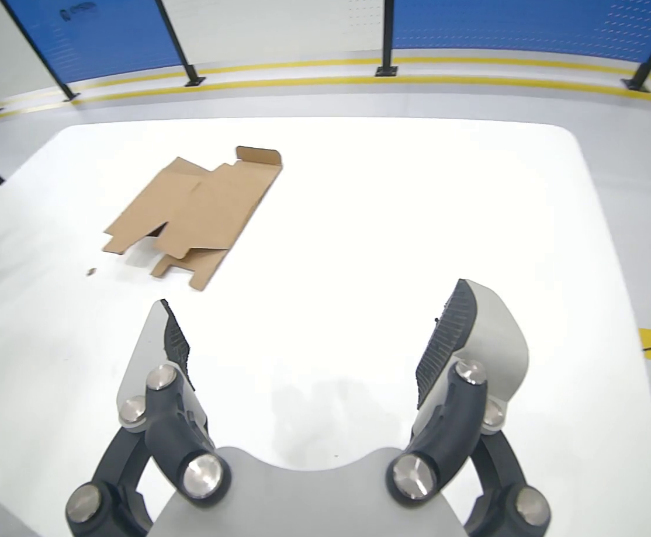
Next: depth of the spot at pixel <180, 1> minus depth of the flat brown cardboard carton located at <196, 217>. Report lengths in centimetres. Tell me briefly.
105 cm farther.
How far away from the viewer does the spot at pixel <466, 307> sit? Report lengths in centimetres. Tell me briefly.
Estimated at 9 cm.
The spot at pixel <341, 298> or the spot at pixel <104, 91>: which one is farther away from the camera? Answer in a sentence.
I think the spot at pixel <104, 91>.
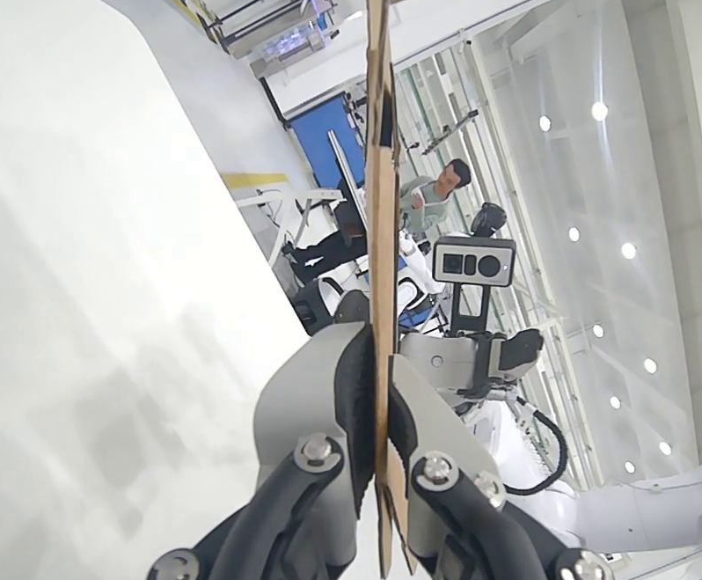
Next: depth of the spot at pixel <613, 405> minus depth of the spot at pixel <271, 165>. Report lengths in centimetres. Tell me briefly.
111 cm farther.
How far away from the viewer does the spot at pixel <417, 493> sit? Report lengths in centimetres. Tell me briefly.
Estimated at 8 cm.
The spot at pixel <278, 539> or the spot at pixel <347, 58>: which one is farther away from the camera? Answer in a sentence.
I think the spot at pixel <347, 58>.
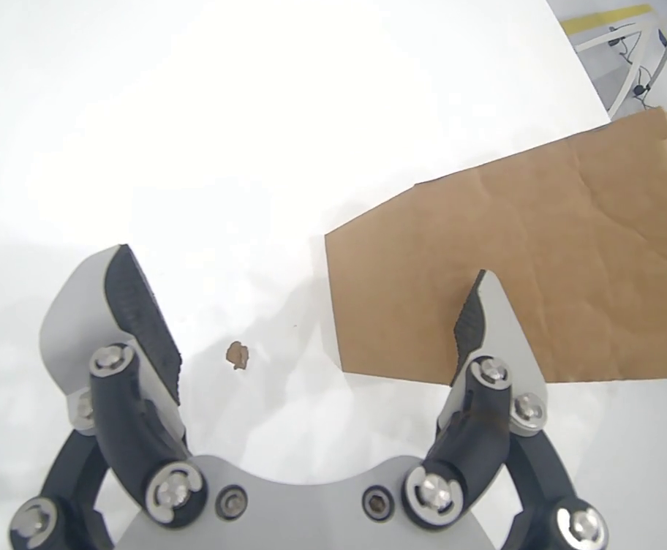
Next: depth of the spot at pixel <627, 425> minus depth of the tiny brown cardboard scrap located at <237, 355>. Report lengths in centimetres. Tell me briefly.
25 cm farther.
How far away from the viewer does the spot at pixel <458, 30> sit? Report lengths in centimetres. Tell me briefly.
Estimated at 32 cm.
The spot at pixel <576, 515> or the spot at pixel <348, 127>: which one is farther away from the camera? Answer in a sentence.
I think the spot at pixel <348, 127>.
